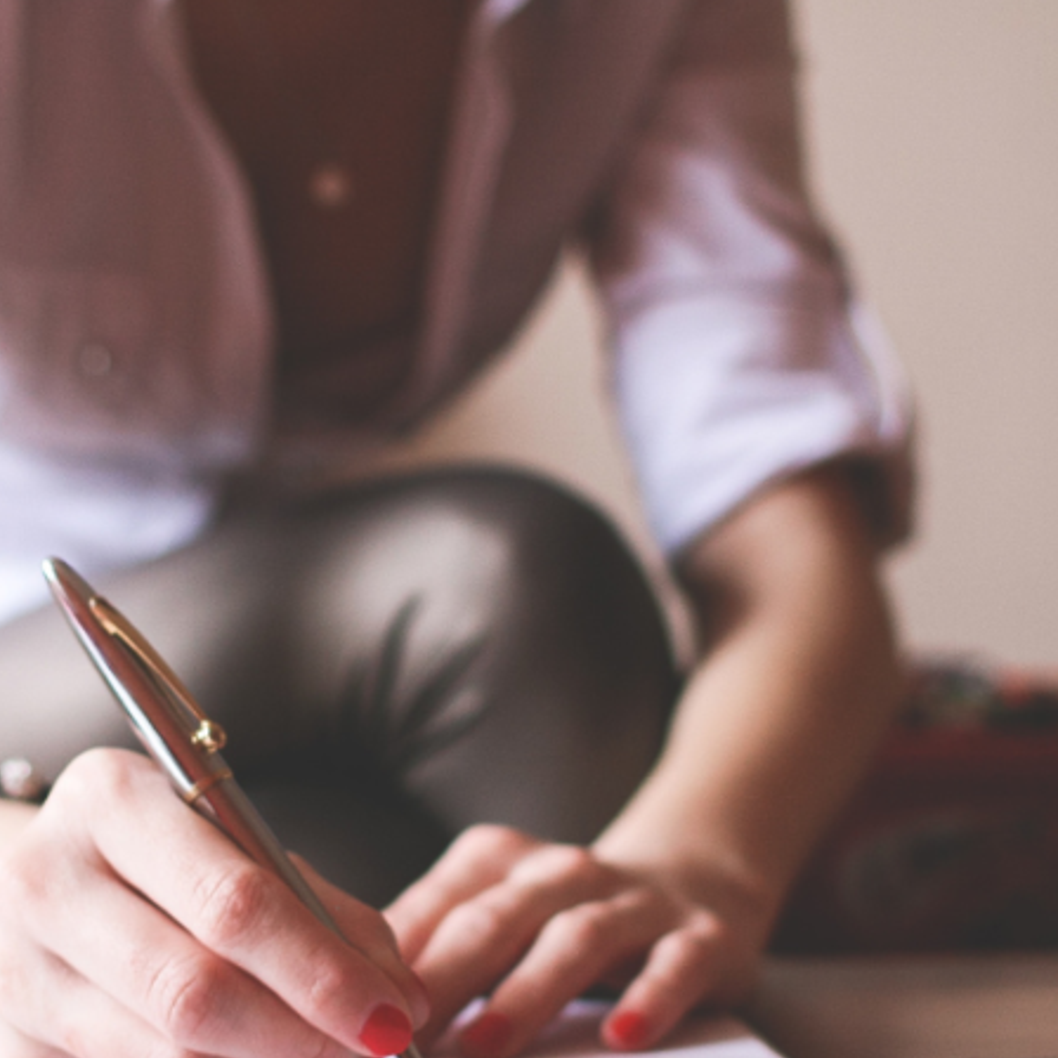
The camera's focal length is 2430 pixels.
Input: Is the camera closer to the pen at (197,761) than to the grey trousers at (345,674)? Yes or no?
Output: yes
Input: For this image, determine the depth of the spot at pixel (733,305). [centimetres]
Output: 75.9 cm
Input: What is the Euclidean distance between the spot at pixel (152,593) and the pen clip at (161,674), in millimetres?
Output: 255 mm
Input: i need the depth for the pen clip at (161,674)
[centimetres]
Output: 43.8 cm
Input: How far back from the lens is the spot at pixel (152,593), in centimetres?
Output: 69.1 cm
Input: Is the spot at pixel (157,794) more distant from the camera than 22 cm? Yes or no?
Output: yes
